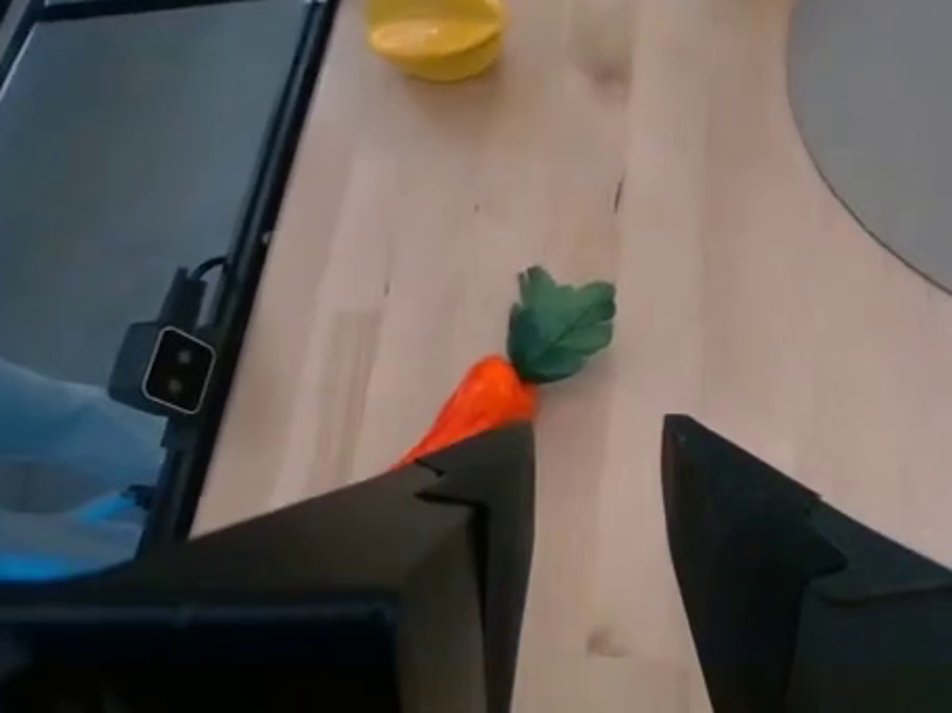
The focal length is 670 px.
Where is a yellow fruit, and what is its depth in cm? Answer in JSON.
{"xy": [433, 7], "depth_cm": 42.7}
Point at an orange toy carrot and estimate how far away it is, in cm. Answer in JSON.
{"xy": [562, 317], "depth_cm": 33.5}
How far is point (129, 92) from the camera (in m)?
1.801
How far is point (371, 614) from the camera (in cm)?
3.4
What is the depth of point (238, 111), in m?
1.674
